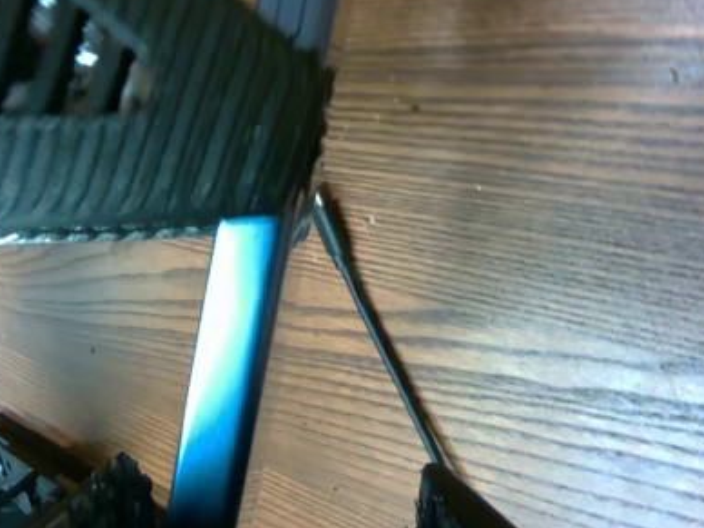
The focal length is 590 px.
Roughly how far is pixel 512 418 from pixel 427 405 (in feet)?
0.11

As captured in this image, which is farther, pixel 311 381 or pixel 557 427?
pixel 311 381

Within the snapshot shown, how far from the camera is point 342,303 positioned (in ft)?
0.81

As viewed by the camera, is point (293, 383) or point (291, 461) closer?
point (293, 383)

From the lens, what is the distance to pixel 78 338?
375 mm

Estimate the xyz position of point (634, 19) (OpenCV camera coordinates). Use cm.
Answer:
(7.3, -6.4, 16.2)

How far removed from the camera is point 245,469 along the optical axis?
0.07 m

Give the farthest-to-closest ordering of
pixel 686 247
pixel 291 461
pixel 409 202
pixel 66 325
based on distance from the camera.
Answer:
pixel 66 325 → pixel 291 461 → pixel 409 202 → pixel 686 247

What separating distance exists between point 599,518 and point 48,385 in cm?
38.4

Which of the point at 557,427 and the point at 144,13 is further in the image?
the point at 557,427

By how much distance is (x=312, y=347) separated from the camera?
0.27m

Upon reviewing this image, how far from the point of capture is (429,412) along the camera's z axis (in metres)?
0.24

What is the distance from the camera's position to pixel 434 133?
0.20m

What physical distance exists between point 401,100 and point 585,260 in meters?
0.08

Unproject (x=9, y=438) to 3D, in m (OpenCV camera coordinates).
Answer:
(-0.294, 0.150, 0.472)

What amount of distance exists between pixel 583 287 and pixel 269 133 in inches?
6.37

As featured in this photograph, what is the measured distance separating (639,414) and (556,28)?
0.12 metres

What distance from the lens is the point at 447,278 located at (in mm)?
217

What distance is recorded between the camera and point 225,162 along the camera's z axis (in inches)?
2.12

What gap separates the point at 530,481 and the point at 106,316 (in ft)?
0.83

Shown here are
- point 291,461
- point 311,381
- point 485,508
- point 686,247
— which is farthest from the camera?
point 291,461

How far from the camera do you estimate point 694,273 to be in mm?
177

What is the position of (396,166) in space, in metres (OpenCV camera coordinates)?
(0.015, -0.034, 0.211)
